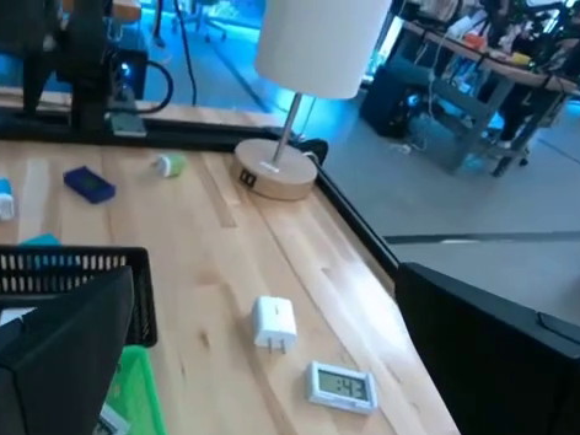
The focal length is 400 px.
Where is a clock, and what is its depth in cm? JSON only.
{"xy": [342, 388], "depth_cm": 36.5}
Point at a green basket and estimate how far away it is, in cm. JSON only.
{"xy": [132, 399], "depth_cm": 30.3}
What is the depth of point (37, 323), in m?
0.072
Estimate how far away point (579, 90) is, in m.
3.068
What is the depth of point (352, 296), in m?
0.488
